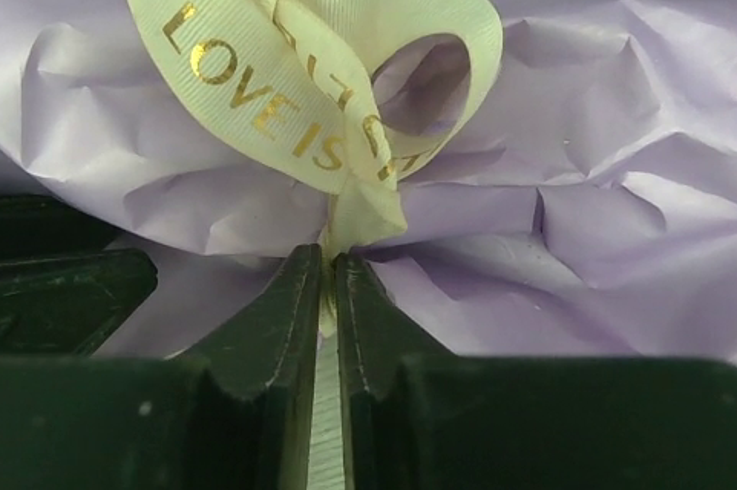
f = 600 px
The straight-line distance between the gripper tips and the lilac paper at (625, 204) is 90mm.
